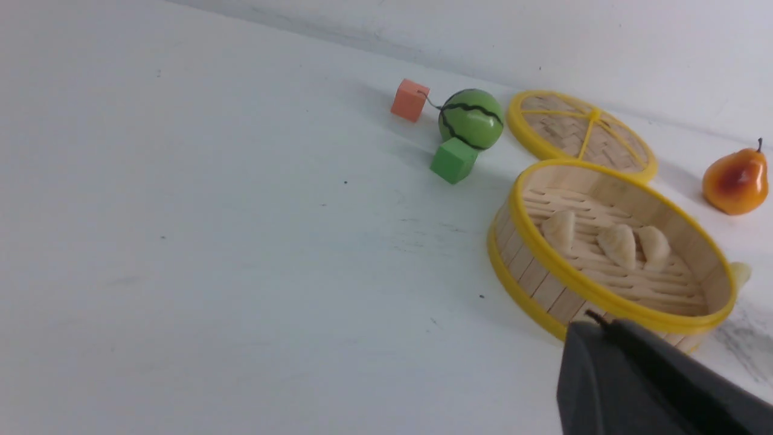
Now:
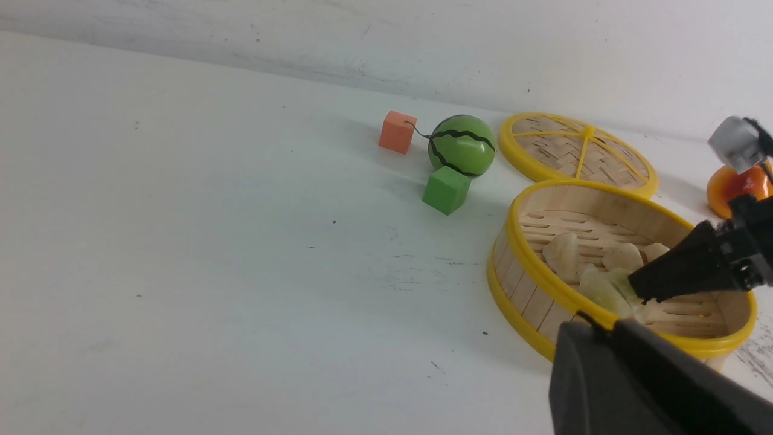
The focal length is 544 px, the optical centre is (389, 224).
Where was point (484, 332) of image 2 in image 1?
[480, 295]
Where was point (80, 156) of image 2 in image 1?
[103, 101]
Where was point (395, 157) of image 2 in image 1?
[406, 124]
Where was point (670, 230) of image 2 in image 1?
[664, 215]
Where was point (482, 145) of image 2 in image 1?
[491, 120]
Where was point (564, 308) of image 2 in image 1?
[559, 280]
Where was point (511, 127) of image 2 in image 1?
[520, 103]
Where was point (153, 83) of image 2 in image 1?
[173, 32]
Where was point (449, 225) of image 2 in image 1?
[453, 194]
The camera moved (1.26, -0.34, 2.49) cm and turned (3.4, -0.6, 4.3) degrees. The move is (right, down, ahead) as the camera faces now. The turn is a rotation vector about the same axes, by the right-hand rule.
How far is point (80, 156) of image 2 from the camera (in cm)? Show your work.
In image 1: (103, 101)
Lens distortion: small
Corrected for the turn = (103, 101) rotated by (-3.4, 0.6, -4.3) degrees = (106, 156)
Parallax in x = 106 - 80 = 26 px
Pixels from centre = 106 - 389 = -283 px
Depth = (focal length × move right - pixels from centre × move ahead) / parallax = (544 × 1.26 - (-283) × 2.49) / 26 = (685.44 - (-704.67)) / 26 = 1390.11 / 26 = 53.5 cm
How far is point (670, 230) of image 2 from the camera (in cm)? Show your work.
In image 1: (664, 215)
Lens distortion: small
Corrected for the turn = (664, 215) rotated by (-3.4, 0.6, -4.3) degrees = (671, 226)
Parallax in y = 226 - 230 = -4 px, too small to triangulate
Estimated depth ≈ 55.6 cm
